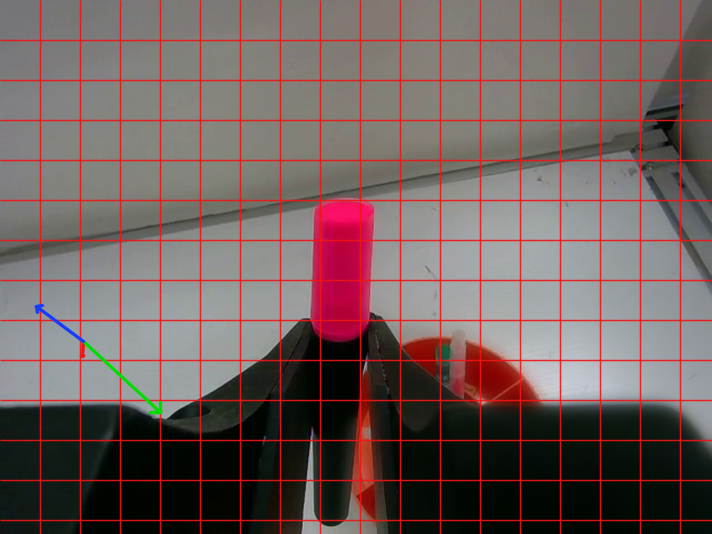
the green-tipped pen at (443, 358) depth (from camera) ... 28.2 cm
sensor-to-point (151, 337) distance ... 49.9 cm
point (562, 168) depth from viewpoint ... 52.5 cm
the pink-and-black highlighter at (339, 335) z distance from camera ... 11.9 cm
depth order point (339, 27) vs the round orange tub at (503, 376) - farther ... point (339, 27)
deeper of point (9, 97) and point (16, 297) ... point (16, 297)
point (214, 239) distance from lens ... 55.6 cm
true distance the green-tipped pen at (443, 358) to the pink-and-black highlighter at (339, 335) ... 17.7 cm
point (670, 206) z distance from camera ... 47.9 cm
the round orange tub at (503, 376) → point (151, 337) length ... 38.3 cm
